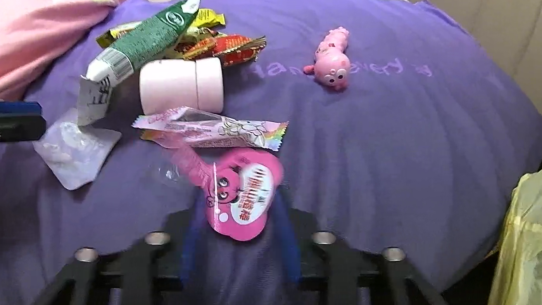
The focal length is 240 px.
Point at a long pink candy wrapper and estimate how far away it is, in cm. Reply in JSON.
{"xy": [211, 131], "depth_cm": 16.0}
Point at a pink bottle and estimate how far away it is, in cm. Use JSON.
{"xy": [180, 90], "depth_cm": 17.9}
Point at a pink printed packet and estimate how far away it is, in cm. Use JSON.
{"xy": [242, 198], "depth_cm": 13.4}
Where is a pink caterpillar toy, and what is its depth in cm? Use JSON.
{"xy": [331, 59], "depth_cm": 21.4}
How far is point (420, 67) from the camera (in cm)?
25.5
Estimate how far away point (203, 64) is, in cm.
18.8
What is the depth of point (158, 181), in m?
0.159
